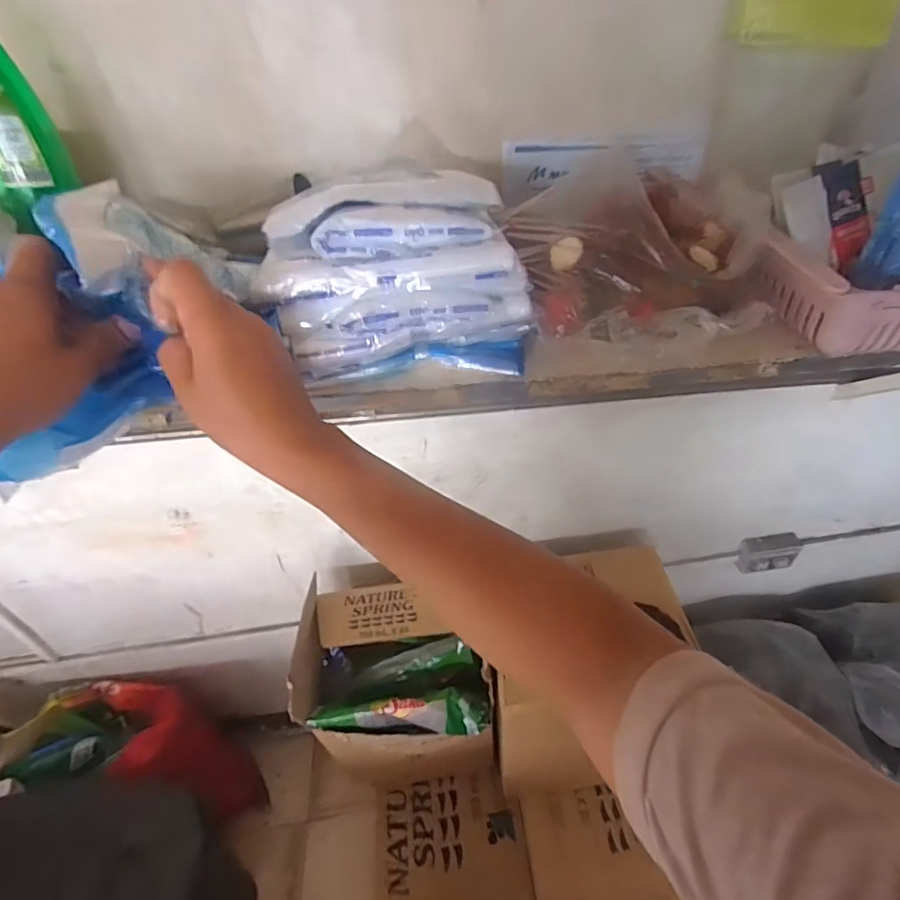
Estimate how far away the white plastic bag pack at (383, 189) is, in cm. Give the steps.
Edge pixels: (265, 236), (500, 197)
Physical size ≈ 16.4 cm
Apparent size = √((500 − 265)² + (236 − 197)²) = 238 px
Focal length ≈ 510 px
Depth = focal length × physical size / apparent size = 510 × 16.4 / 238 = 35.1 cm
